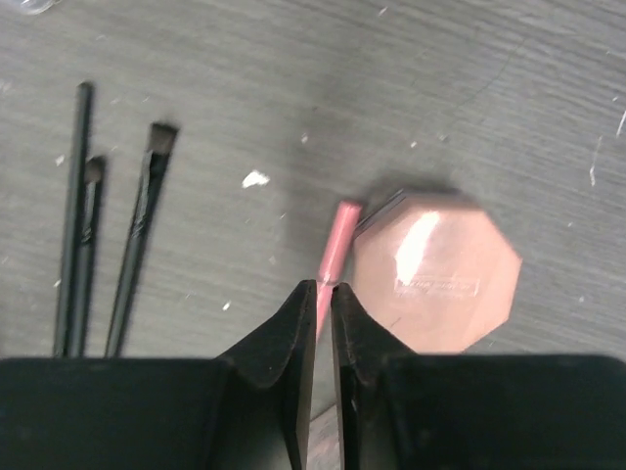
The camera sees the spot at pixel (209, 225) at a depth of 19.0 cm.
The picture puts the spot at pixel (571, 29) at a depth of 15.7 cm.
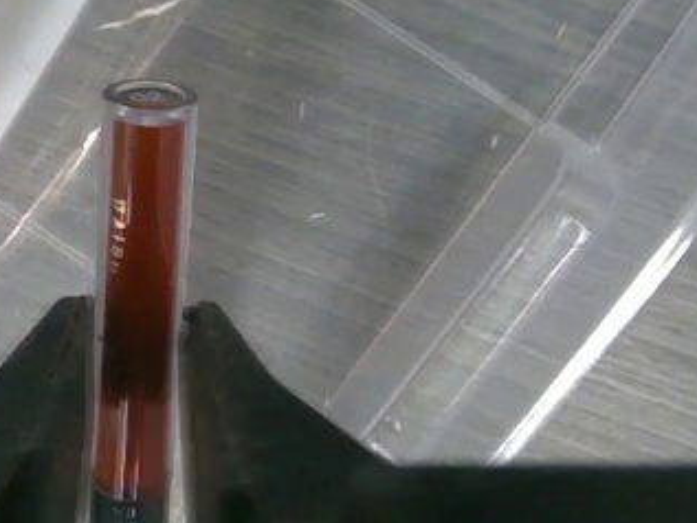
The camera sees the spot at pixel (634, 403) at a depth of 23.8 cm.
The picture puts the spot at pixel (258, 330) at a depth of 23.1 cm.
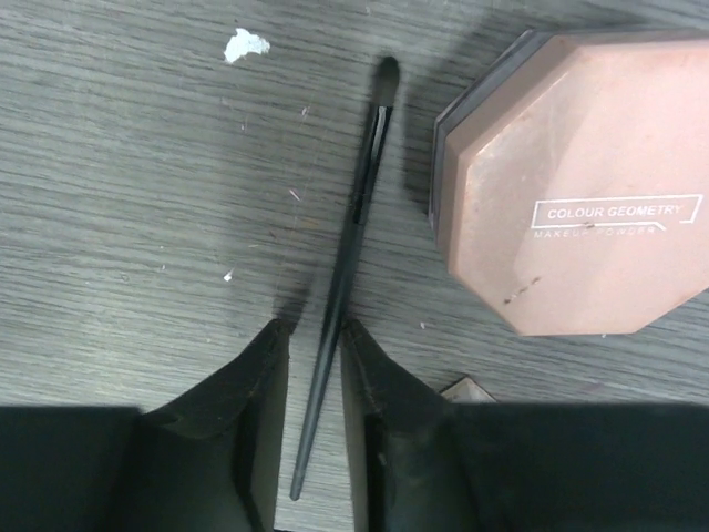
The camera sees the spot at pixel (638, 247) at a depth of 10.3 cm.
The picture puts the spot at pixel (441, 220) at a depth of 11.2 cm.
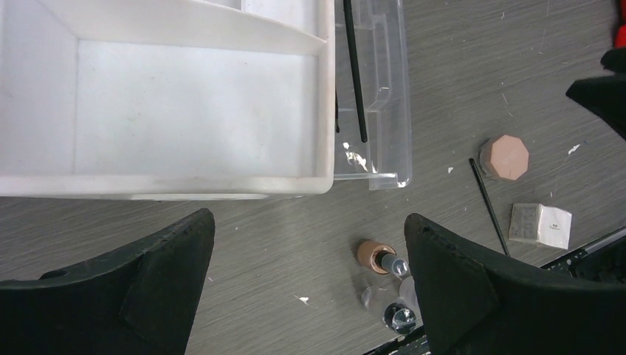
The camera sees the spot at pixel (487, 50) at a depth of 50.1 cm.
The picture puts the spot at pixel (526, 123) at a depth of 50.5 cm.
